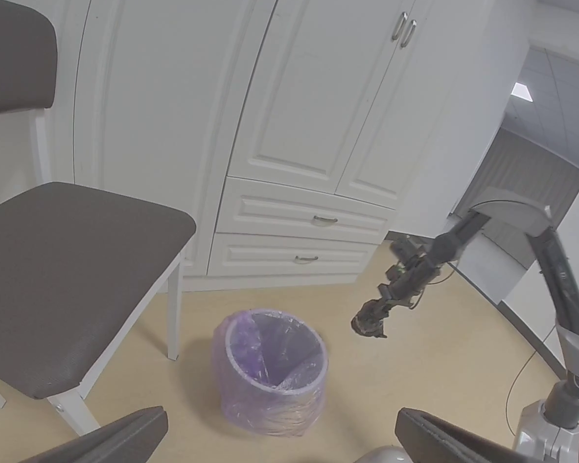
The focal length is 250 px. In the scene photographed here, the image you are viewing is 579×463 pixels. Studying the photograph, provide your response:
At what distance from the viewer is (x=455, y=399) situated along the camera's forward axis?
79.2cm

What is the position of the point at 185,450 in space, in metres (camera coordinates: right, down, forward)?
(-0.238, 0.481, 0.405)

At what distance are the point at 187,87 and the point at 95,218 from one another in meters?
0.383

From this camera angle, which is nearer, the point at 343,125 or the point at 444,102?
the point at 343,125

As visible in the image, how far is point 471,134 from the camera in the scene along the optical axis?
1950 millimetres

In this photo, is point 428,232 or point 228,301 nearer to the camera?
point 228,301

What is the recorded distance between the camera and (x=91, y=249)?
0.287m

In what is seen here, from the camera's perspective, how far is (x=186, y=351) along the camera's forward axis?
651mm

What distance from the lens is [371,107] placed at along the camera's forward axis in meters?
0.803

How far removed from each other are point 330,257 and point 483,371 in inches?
41.28

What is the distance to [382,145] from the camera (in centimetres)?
90.9

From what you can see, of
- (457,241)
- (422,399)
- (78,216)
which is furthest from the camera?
(422,399)

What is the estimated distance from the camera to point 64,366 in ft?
0.490

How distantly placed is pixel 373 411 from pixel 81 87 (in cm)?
117.9

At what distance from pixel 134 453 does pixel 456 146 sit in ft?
8.320

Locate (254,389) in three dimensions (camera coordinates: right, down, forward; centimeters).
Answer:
(-6.2, 28.0, 39.4)

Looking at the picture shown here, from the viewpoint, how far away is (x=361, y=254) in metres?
1.199

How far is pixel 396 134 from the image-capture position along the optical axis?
2.976ft

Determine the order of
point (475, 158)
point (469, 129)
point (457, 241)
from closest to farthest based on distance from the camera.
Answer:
point (457, 241) < point (469, 129) < point (475, 158)

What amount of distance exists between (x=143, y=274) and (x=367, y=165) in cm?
85.1

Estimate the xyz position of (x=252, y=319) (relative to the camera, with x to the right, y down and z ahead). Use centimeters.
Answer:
(-8.5, 19.8, 54.7)

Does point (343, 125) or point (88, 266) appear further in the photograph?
point (343, 125)

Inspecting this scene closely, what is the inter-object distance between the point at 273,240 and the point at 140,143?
1.742ft
